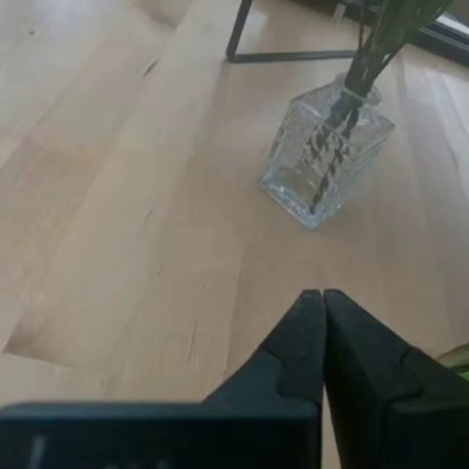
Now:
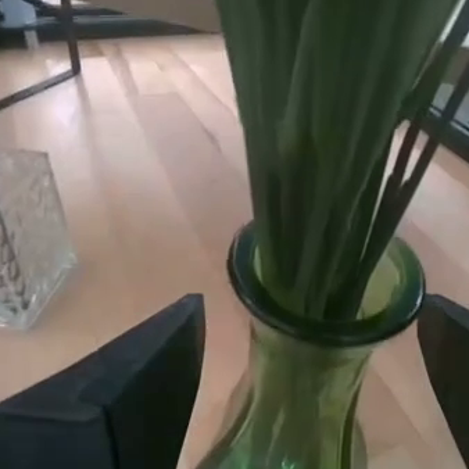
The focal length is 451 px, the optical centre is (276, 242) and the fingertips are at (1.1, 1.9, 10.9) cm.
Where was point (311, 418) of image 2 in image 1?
out of view
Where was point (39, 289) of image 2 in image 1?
[331, 206]
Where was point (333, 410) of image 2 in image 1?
out of view
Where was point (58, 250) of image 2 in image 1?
[348, 190]
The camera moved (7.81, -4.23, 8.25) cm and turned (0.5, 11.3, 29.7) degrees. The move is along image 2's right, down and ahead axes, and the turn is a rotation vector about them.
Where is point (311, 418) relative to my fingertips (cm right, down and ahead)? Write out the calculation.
Same point in image 1: out of view, so can't triangulate
Depth ≈ 10.2 cm
Right of the camera = (x − centre x) × depth / focal length = (311 − 276) × 10.2 / 451 = 0.8 cm
Down from the camera = (y − centre y) × depth / focal length = (418 − 242) × 10.2 / 451 = 4.0 cm
From the fingertips = (right, down, depth) − fingertips = (0.8, 4.0, 10.2) − (1.1, 1.9, 10.9) = (-0.3, 2.1, -0.7) cm
Would the fingertips close on that exact spot? maybe
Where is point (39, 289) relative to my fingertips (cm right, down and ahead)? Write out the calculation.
Same point in image 1: (331, 206)
Lens distortion: small
Without the rotation = (331, 206) rotated by (-0.5, -11.3, -29.7) degrees = (222, 210)
Shift in x = 222 − 39 = 183 px
Pixels from centre = 222 − 276 = -54 px
Depth = (focal length × move right − pixels from centre × move ahead) / shift = (451 × 7.81 − (-54) × 8.25) / 183 = (3522.31 − (-445.5)) / 183 = 3967.81 / 183 = 21.7 cm
Right of the camera = (x − centre x) × depth / focal length = (39 − 276) × 21.7 / 451 = -11.4 cm
Down from the camera = (y − centre y) × depth / focal length = (289 − 242) × 21.7 / 451 = 2.3 cm
From the fingertips = (right, down, depth) − fingertips = (-11.4, 2.3, 21.7) − (1.1, 1.9, 10.9) = (-12.5, 0.4, 10.8) cm
Would the fingertips close on that exact spot? no
